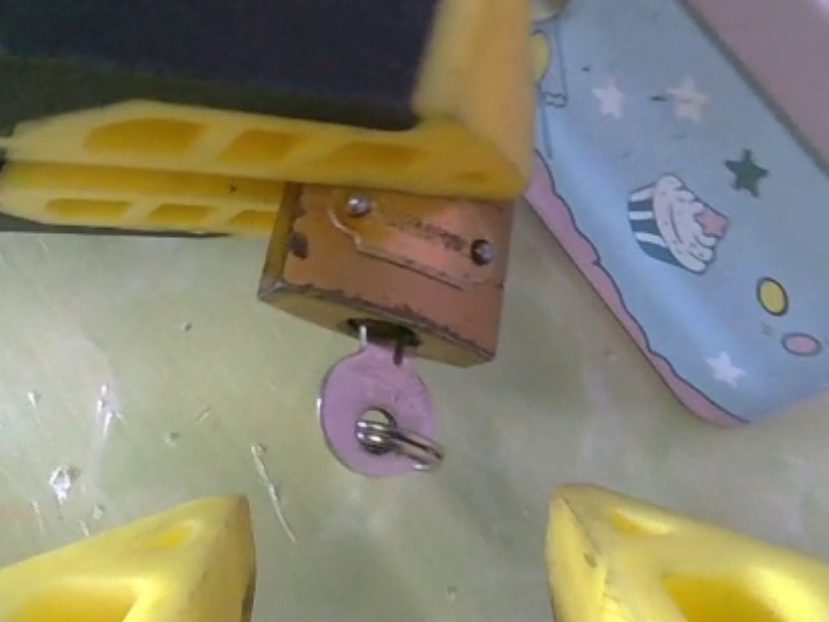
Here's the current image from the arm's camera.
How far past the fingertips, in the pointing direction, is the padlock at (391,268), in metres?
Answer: 0.012 metres
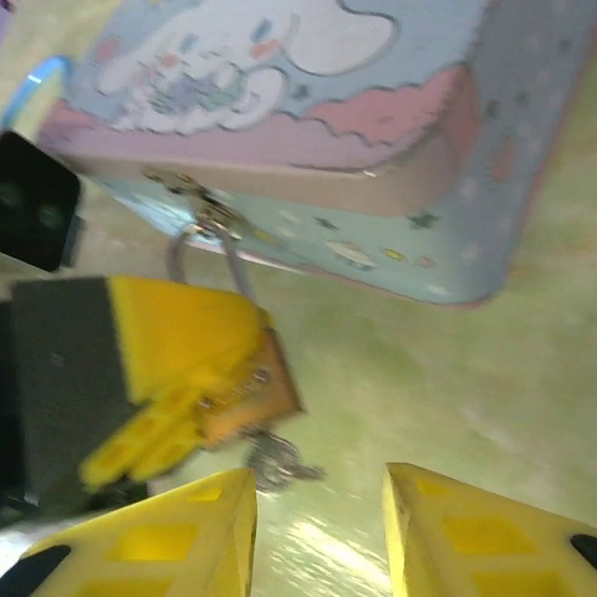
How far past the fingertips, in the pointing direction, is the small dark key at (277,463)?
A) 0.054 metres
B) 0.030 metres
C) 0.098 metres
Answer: B) 0.030 metres
